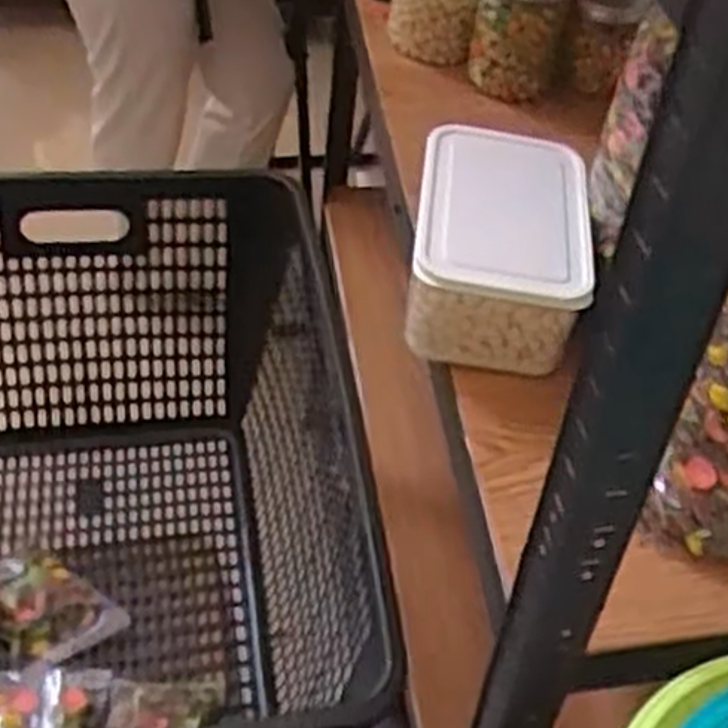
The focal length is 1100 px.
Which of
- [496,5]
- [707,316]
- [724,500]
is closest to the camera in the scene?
[707,316]

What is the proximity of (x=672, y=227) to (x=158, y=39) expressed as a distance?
4.299ft

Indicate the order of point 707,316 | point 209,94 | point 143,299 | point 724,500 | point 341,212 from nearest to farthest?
point 707,316 → point 724,500 → point 143,299 → point 341,212 → point 209,94

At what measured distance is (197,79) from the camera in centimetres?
170.2

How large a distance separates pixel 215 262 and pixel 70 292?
0.141m

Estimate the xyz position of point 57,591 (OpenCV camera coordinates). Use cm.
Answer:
(-27.3, 20.2, 106.1)

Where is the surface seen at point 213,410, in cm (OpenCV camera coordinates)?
(-16.0, 4.7, 122.6)

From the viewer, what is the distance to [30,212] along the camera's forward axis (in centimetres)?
103.9

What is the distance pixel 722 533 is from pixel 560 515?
0.158 m

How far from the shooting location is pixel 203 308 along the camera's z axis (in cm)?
114.9

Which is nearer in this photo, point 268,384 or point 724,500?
point 724,500

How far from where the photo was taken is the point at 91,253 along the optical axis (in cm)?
108.4

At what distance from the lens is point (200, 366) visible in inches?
47.09

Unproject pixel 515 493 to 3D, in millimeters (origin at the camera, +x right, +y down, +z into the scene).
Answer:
(103, 87, 748)

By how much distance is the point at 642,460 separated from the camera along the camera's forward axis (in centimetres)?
53.9

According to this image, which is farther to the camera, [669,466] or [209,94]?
[209,94]

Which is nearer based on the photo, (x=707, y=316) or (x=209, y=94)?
(x=707, y=316)

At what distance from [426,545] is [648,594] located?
47.7 centimetres

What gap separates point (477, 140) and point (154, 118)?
1057 millimetres

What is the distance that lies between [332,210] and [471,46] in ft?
1.329

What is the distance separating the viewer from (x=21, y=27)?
2.423 m

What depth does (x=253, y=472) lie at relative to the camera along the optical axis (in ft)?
3.765

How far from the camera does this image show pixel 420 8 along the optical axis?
1.081m
